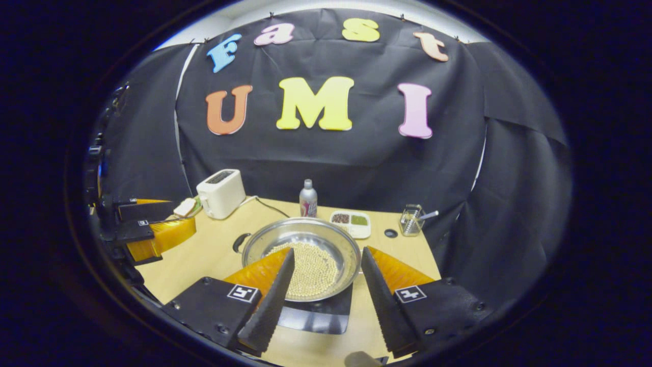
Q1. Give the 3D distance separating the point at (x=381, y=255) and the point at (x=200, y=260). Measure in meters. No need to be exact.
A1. 0.57 m

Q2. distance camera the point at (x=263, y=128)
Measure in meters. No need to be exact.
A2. 0.73 m

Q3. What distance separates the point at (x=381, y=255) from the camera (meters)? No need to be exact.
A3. 0.12 m

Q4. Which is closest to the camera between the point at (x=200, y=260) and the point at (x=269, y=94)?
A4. The point at (x=200, y=260)

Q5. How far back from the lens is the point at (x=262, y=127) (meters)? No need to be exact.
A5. 0.73 m

